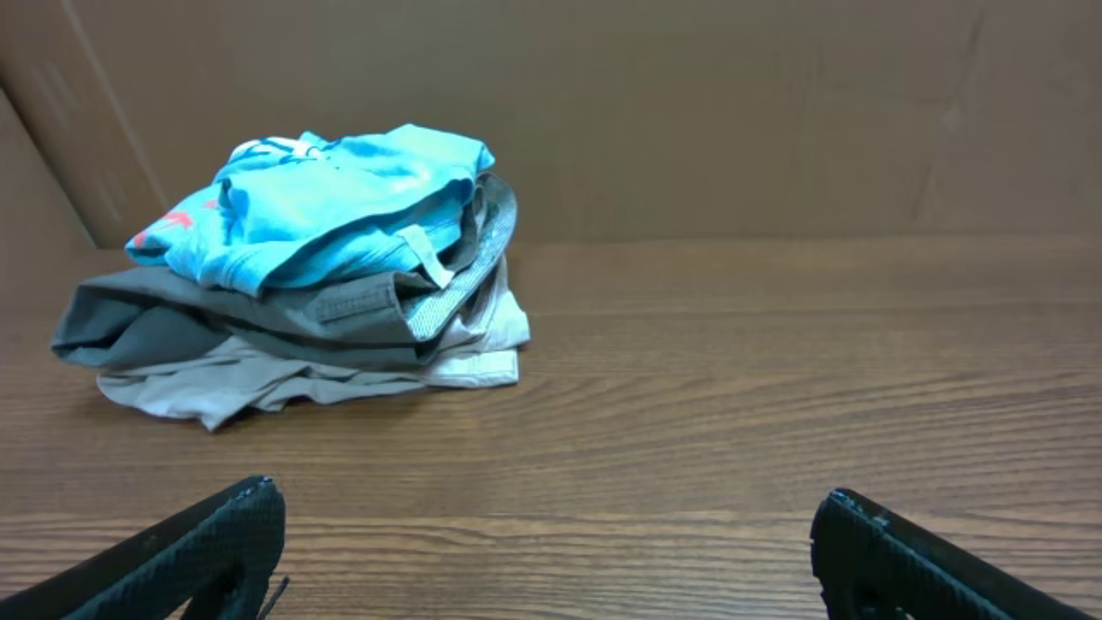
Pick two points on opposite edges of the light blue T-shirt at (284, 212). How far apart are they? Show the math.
Actual size ≈ 21.0 cm
Edges: (161, 219), (467, 202)
Size in the image = sqrt((467 - 161)^2 + (219 - 202)^2) = 306 px
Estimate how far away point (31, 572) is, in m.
0.278
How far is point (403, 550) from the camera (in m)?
0.283
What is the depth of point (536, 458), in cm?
33.7
